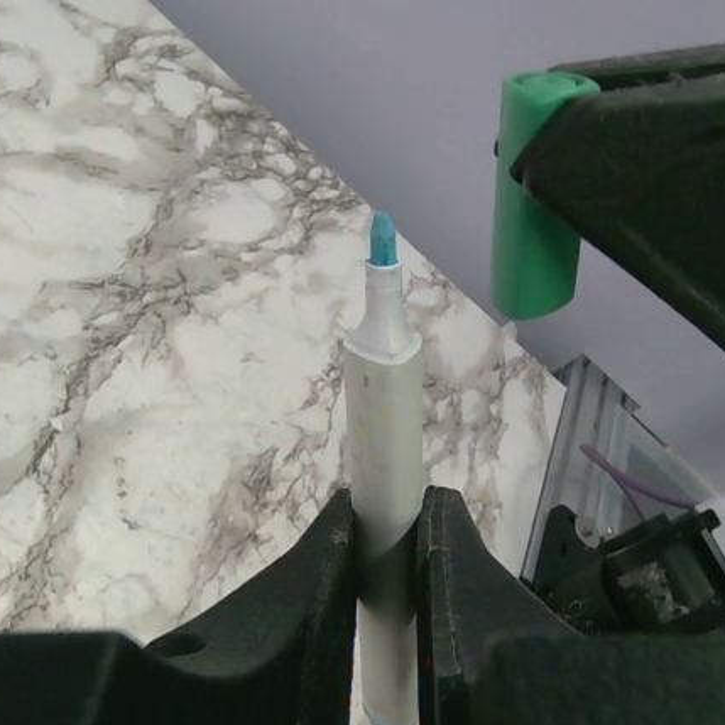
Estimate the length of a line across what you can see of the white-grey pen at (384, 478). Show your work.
True span ≈ 1.2 cm
Opposite edges: (351, 479), (423, 477)
Span in pixels = sqrt((423 - 351)^2 + (479 - 477)^2) = 72 px
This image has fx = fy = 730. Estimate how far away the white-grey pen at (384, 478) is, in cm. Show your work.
Depth = focal length * true span / span in pixels = 730 * 1.2 / 72 = 12.2 cm
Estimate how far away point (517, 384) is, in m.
0.681
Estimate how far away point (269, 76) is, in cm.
66.7
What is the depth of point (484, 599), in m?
0.088
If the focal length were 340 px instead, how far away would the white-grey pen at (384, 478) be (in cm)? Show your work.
Depth = focal length * true span / span in pixels = 340 * 1.2 / 72 = 5.7 cm
